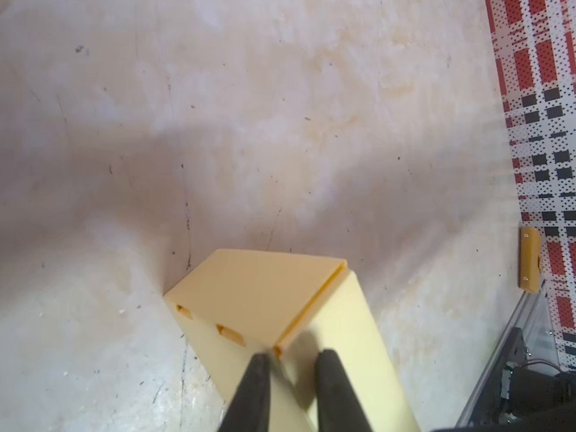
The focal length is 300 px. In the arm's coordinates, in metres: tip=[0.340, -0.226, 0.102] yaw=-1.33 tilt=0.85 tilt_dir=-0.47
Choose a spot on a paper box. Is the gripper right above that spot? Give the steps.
Paper box: at (265, 291)
Where the gripper would land: (290, 372)
Error right in the picture ~ 0.004 m
Error up in the picture ~ 0.020 m
Picture right, in the arm's axes = (cos(yaw), sin(yaw)) = (cos(-1.33), sin(-1.33)) = (0.238, -0.971)
Picture up, in the arm's axes = (-sin(yaw), cos(yaw)) = (0.971, 0.238)
Move = error right * picture right + error up * picture up = 0.004 * (0.238, -0.971) + 0.020 * (0.971, 0.238) = (0.020, 0.001) m
New position = tip + move = (0.340, -0.226) + (0.020, 0.001) = (0.360, -0.225) m
Distance to move = sqrt(0.020**2 + 0.001**2) = 0.02002 m
Lined up (within 0.02 m)? 0.02002 >= 0.02, so no
